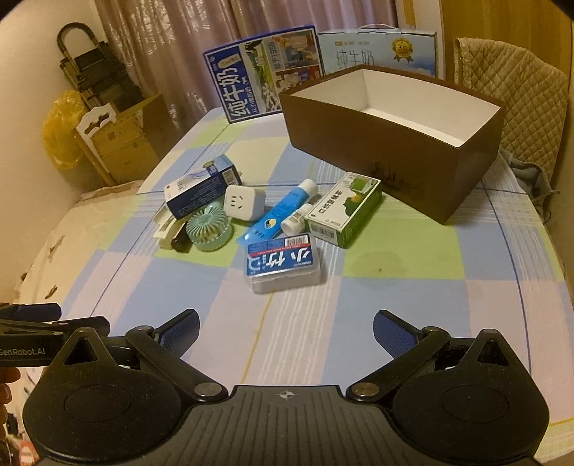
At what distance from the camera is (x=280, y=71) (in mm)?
555

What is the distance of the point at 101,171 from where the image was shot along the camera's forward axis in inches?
48.93

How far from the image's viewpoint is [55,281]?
2.972 feet

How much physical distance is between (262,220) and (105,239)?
35.4cm

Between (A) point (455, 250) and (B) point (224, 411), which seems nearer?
(B) point (224, 411)

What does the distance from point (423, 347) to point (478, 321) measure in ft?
0.708

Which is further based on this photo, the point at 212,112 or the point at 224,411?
the point at 212,112

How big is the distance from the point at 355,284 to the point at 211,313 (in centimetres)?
16.9

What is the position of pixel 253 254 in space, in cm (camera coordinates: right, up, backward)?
(-3.6, -0.6, -30.6)

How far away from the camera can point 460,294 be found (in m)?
0.242

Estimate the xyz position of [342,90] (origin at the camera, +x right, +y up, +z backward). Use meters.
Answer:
(0.122, 0.341, -0.500)

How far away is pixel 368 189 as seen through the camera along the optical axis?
0.340m

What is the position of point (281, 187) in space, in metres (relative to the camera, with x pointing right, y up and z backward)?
(-0.008, 0.101, -0.435)

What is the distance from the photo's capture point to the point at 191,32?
1.187m

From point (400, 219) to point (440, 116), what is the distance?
284 millimetres

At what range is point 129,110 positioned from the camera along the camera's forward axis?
3.772 ft

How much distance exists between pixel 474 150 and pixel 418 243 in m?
0.141

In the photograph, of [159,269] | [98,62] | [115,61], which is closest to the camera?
[159,269]

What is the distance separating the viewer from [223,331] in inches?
11.15

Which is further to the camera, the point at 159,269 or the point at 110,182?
the point at 110,182

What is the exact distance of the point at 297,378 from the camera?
232mm

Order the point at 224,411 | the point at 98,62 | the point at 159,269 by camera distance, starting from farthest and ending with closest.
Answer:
the point at 98,62
the point at 159,269
the point at 224,411

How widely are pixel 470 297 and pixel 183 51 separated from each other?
1.911 meters
